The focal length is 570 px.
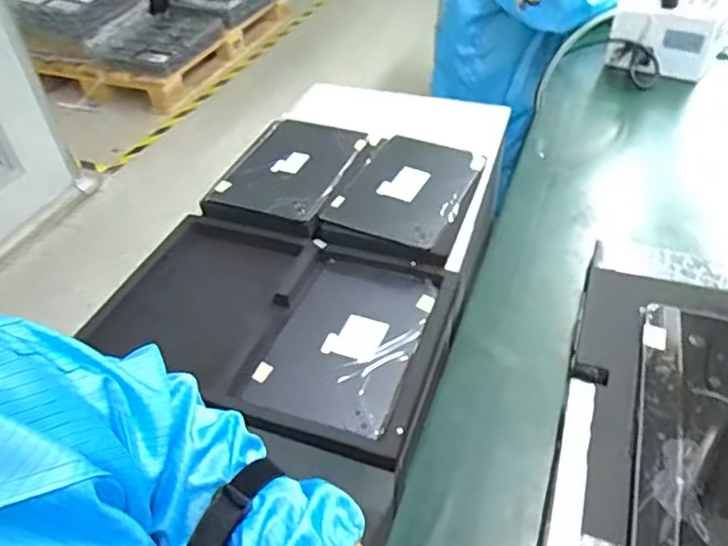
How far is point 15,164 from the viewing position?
1.602m

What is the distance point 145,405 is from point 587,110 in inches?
31.48

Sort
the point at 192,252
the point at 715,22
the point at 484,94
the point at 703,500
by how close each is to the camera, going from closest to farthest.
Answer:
the point at 703,500 < the point at 192,252 < the point at 715,22 < the point at 484,94

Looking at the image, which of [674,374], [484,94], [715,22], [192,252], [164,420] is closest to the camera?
[164,420]

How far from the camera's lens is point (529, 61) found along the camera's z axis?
1.283m

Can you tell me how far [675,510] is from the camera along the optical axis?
0.404 meters

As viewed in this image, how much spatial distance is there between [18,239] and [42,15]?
2.747ft

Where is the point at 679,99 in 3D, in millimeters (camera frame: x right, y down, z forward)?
(504, -277, 917)

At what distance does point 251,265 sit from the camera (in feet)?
2.653

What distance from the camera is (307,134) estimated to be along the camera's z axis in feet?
3.164

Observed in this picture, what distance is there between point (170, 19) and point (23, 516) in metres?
2.468

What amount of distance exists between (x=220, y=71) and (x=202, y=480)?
2334 mm

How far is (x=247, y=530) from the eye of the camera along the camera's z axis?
1.236 ft

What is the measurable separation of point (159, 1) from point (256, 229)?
1.902 meters

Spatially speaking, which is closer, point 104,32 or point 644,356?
point 644,356

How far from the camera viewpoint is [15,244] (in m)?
1.628

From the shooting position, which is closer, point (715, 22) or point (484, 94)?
point (715, 22)

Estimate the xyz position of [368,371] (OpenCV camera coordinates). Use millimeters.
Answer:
(6, 116, 675)

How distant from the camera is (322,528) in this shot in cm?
39.0

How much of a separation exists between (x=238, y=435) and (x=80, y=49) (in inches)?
82.44

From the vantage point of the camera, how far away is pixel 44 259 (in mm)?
1665

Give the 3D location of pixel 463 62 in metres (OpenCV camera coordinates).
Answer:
(0.228, -0.484, 1.323)

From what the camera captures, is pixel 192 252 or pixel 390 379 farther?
pixel 192 252
